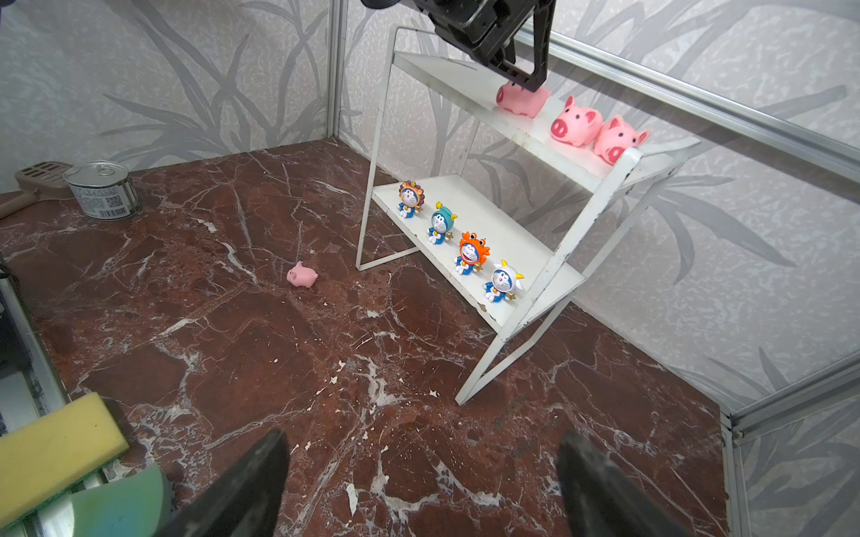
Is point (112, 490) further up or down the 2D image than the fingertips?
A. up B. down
B

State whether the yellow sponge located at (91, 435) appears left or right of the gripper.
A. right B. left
B

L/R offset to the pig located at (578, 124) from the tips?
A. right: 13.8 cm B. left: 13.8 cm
A

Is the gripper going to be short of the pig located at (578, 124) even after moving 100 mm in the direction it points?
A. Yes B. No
A

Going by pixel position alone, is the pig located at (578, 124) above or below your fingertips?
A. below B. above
B

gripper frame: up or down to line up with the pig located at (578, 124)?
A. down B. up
B

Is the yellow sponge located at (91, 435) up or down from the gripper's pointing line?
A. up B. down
B

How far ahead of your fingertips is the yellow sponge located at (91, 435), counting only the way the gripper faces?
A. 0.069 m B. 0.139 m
B

